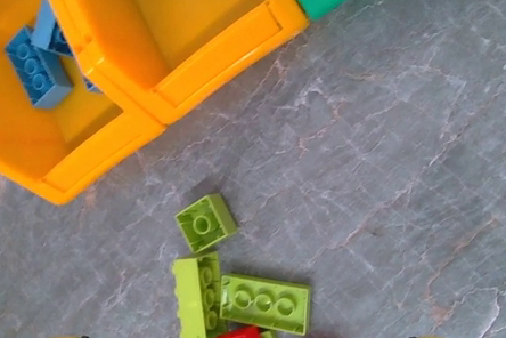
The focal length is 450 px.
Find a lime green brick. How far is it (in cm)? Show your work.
Pixel: (207, 222)
Edge pixels: (183, 233), (229, 210)
Apparent size = √((229 - 183)² + (233 - 210)²) = 51 px
Physical size ≈ 3.7 cm
Distance = focal length × physical size / apparent size = 450 × 3.7 / 51 = 32.6 cm
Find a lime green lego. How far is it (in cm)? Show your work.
Pixel: (260, 302)
Edge pixels: (221, 297), (309, 311)
Apparent size = √((309 - 221)² + (311 - 297)²) = 89 px
Physical size ≈ 6.5 cm
Distance = focal length × physical size / apparent size = 450 × 6.5 / 89 = 32.9 cm
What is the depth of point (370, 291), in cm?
29.2
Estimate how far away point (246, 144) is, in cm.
32.3
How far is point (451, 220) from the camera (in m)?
0.27
